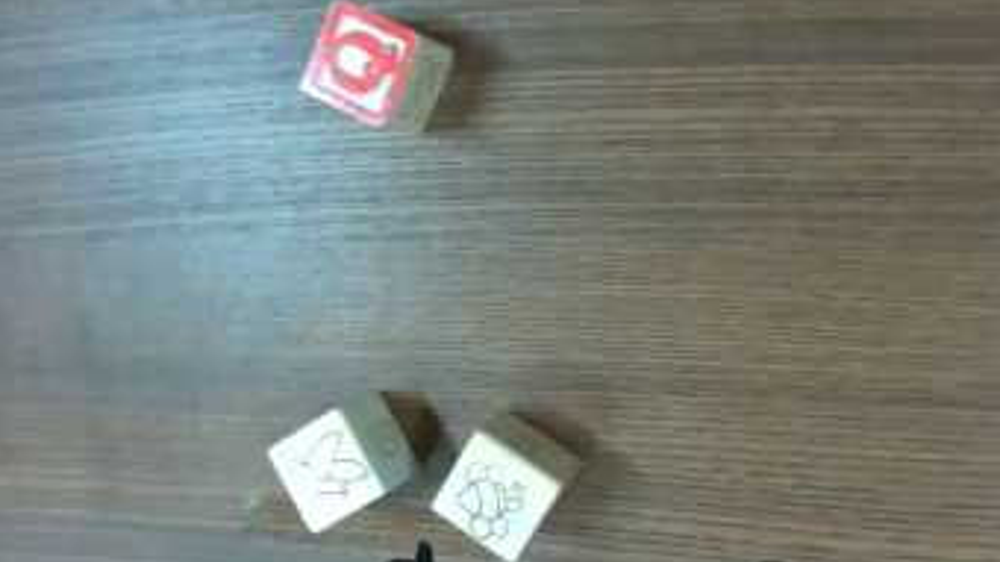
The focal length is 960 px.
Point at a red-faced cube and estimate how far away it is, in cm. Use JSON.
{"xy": [377, 72], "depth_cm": 27.9}
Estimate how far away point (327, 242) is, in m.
0.32
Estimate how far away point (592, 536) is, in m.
0.30
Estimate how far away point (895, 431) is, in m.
0.28
